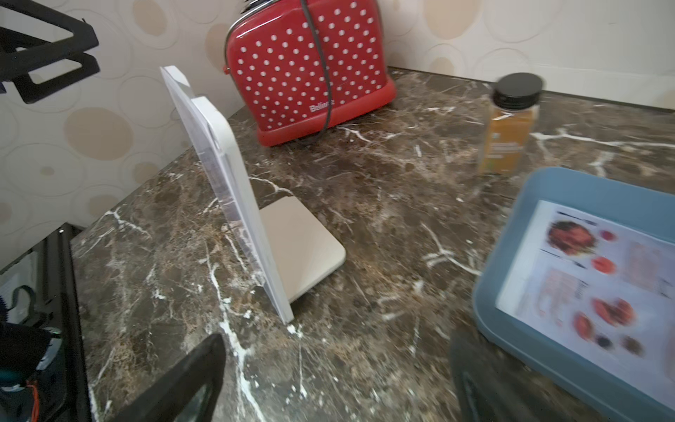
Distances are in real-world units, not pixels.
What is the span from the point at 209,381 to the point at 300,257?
0.21 meters

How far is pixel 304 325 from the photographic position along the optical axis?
264 mm

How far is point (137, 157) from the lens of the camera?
56.0cm

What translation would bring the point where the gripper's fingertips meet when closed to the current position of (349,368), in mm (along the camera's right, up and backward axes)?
(12, -94, -135)

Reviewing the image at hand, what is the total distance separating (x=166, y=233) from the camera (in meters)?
0.41

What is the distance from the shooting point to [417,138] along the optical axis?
0.39 m

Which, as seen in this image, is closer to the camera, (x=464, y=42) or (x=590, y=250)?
(x=590, y=250)

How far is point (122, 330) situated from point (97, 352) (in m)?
0.04

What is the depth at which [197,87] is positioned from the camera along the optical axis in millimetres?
589

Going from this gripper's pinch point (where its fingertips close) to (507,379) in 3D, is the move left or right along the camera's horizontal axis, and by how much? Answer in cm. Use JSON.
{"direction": "right", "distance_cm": 4.9}

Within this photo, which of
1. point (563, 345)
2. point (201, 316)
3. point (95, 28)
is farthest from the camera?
point (95, 28)

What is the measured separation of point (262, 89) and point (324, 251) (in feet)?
0.89

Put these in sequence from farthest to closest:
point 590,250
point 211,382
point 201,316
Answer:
point 201,316, point 590,250, point 211,382

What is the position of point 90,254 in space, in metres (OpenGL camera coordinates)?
(-0.458, -0.077, -0.439)

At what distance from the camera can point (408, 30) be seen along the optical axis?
495mm

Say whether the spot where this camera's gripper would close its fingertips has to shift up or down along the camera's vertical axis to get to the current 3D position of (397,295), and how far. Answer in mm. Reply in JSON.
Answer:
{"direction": "down", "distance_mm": 37}

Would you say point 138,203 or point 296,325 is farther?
point 138,203

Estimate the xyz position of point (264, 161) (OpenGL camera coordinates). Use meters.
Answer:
(-0.139, 0.087, -0.455)

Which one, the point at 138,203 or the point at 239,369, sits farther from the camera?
the point at 138,203

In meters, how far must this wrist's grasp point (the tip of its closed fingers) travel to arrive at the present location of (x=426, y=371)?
0.17

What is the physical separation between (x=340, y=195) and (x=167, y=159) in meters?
0.51

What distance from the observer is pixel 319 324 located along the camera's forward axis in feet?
0.85

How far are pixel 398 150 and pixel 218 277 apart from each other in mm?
323

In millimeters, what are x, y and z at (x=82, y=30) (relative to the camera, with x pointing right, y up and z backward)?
(-223, 146, -206)

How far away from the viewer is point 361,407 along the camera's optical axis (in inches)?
8.32

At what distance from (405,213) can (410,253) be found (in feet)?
0.17

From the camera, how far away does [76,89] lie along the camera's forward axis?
1.485 ft
